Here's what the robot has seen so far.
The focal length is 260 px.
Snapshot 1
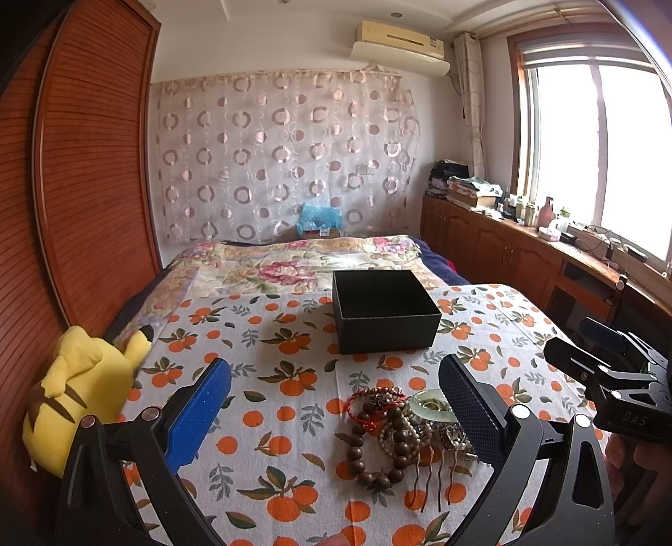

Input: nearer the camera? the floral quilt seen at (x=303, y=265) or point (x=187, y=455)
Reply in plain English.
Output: Point (x=187, y=455) is nearer.
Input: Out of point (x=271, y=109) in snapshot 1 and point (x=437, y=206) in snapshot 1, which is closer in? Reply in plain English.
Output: Should be point (x=271, y=109) in snapshot 1.
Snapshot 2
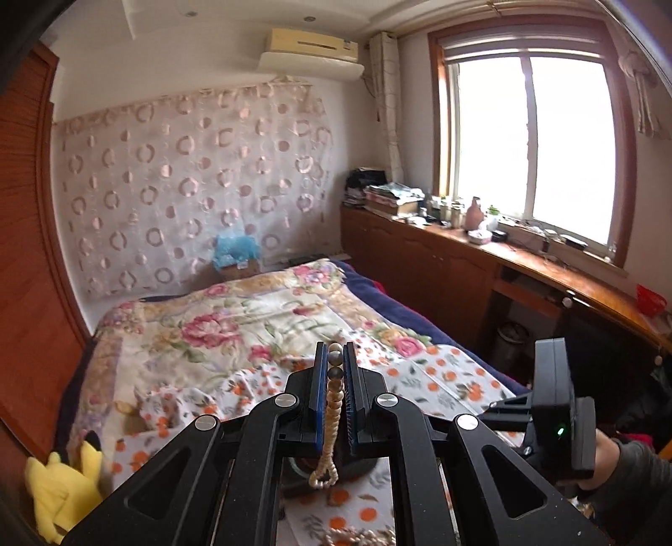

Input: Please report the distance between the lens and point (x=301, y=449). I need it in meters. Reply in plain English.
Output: Its depth is about 0.06 m.
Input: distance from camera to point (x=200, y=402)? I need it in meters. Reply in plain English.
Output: It's 0.58 m away.
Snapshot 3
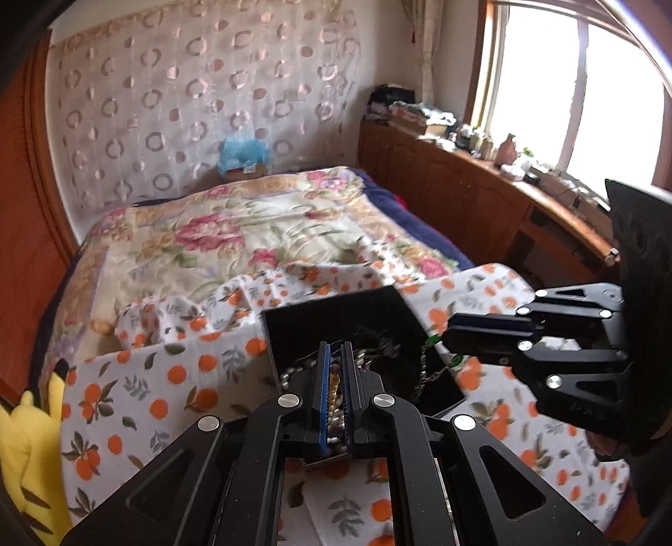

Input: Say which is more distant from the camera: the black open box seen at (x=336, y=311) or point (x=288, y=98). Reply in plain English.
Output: Point (x=288, y=98) lies farther out.
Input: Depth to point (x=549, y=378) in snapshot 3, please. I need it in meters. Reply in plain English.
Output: Estimated at 0.08 m.
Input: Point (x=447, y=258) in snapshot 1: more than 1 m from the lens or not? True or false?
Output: true
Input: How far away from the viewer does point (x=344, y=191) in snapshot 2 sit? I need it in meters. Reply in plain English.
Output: That's 2.23 m.
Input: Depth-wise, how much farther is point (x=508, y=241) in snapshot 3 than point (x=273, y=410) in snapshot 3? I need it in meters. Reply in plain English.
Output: 1.03 m behind.
